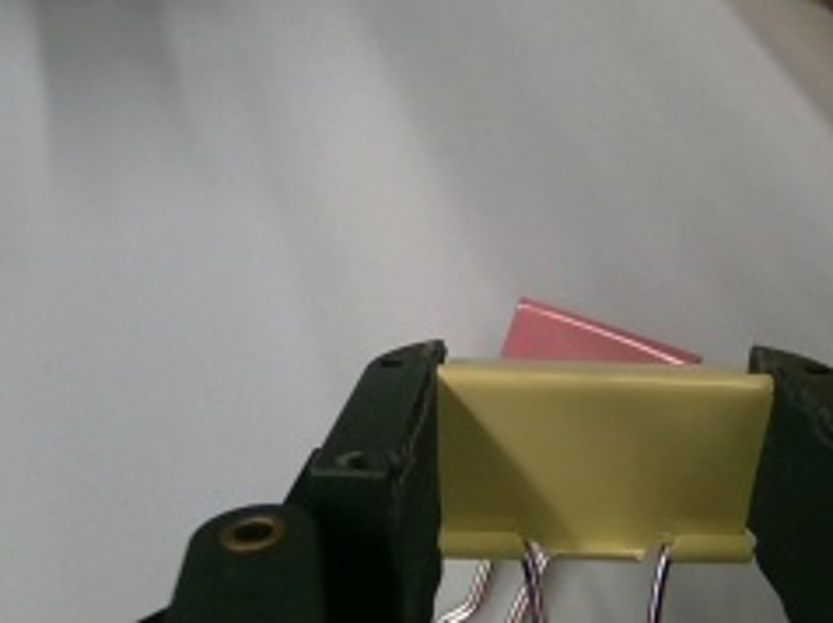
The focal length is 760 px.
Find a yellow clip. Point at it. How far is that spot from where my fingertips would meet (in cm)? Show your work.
Where the fingertips would meet: pixel (580, 391), depth ≈ 11.2 cm
Yellow clip: pixel (596, 453), depth ≈ 8.3 cm
Forward = object depth − fingertip depth = 8.3 − 11.2 = -2.9 cm
Right of the fingertips ≈ -0.1 cm
Down from the fingertips ≈ 0.5 cm
Distance = √(forward² + right² + down²) = √((-2.9)² + (-0.1)² + 0.5²) = 2.9 cm
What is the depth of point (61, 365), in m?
0.197
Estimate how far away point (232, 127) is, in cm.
23.1
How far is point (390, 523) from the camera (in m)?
0.065
